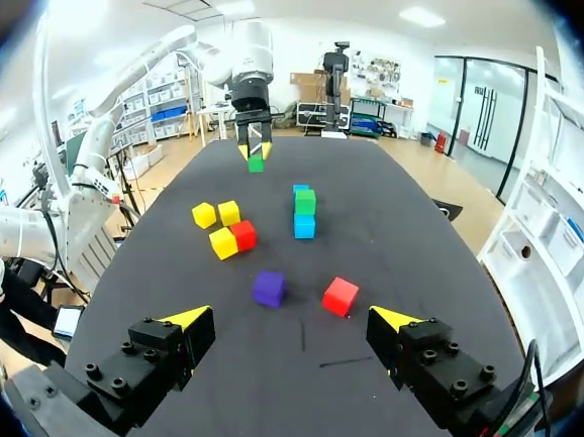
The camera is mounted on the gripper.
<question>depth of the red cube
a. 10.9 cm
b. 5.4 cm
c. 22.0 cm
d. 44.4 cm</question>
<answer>c</answer>
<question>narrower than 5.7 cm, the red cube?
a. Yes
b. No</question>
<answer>a</answer>
